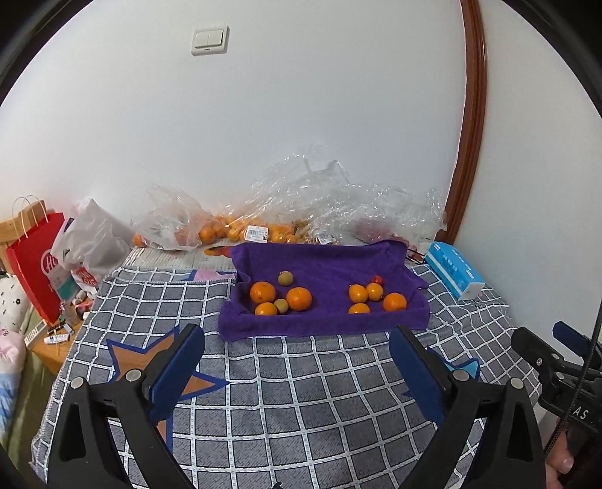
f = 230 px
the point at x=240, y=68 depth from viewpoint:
396 mm.
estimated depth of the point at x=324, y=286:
433 mm.
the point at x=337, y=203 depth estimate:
521 mm.
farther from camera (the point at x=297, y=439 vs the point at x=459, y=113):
The point at x=459, y=113.
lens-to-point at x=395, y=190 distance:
413 mm.
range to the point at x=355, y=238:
551 mm.
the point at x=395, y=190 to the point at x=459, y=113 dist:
492 mm.
